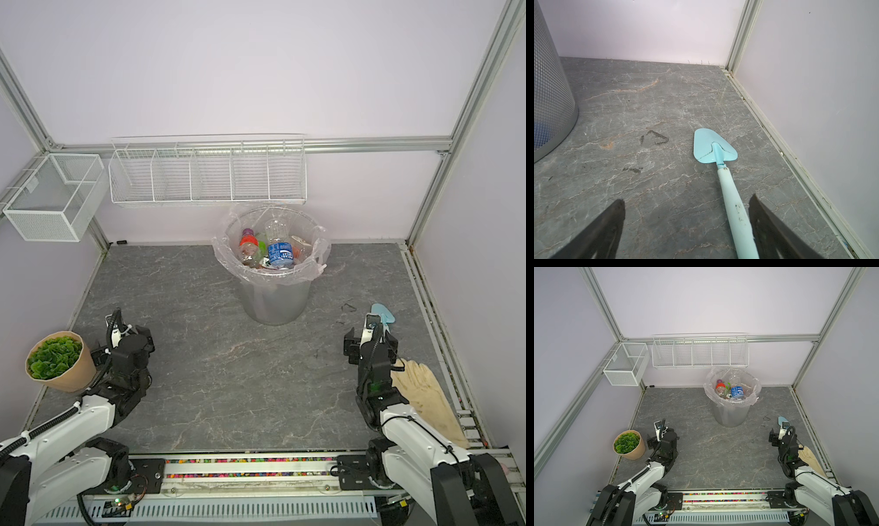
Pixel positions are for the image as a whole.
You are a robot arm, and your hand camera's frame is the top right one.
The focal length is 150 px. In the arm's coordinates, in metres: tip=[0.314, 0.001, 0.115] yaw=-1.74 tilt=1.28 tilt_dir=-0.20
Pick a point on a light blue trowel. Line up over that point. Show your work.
Light blue trowel: pixel (715, 150)
Where the gripper would land: (675, 242)
Error right in the image ≈ 0.056 m
Error up in the image ≈ 0.106 m
Image right, in the arm's axes = (cos(yaw), sin(yaw)) = (cos(-1.74), sin(-1.74)) = (-0.168, -0.986)
Image up, in the arm's axes = (-sin(yaw), cos(yaw)) = (0.986, -0.168)
Move = error right · image right + error up · image up = 0.056 · (-0.168, -0.986) + 0.106 · (0.986, -0.168) = (0.095, -0.073) m
New position = tip + move = (0.314, 0.001) + (0.095, -0.073) = (0.409, -0.072) m
Length of the move = √(0.095² + (-0.073)²) = 0.120 m
Lined up already (within 0.02 m)? 0.120 ≥ 0.02, so no
